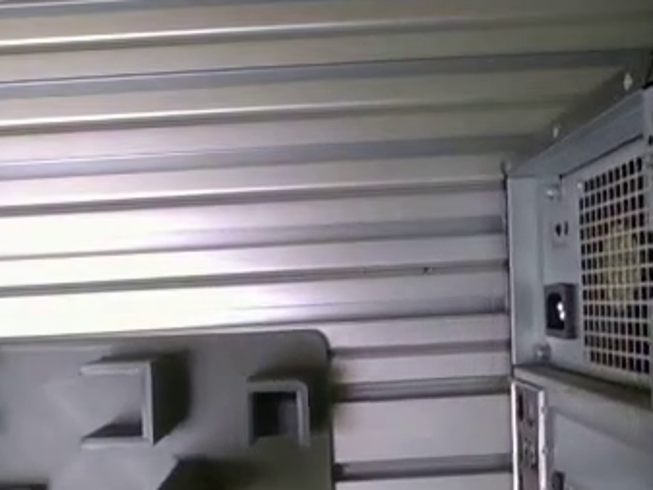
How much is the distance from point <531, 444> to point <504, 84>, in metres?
0.175 metres.
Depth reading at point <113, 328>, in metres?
0.376 metres.
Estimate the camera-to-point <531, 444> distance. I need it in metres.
0.335 metres.
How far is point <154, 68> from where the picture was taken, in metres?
0.386 metres.
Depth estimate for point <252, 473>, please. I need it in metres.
0.366 metres.
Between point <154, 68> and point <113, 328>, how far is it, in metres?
0.130 metres.
